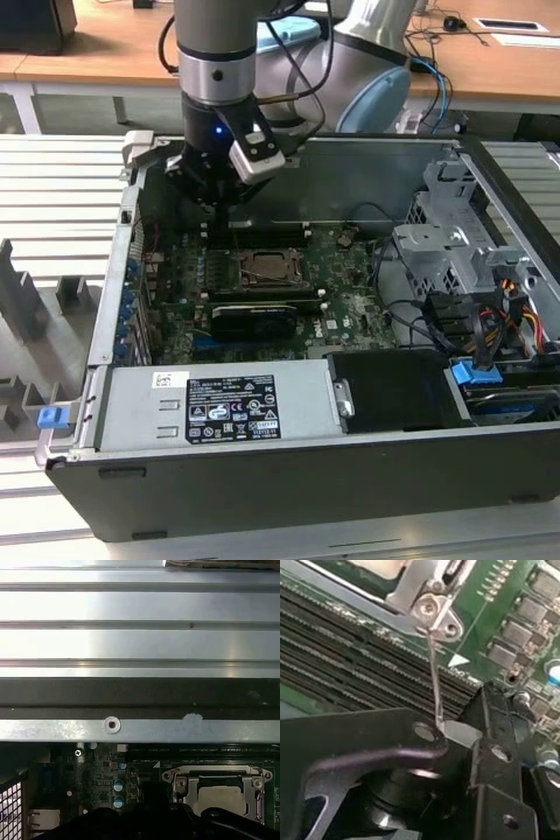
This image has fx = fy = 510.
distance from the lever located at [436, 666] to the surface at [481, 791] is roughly 11.4 centimetres
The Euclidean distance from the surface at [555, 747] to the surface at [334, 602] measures 11.1 centimetres.
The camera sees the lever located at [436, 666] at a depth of 20.5 centimetres.
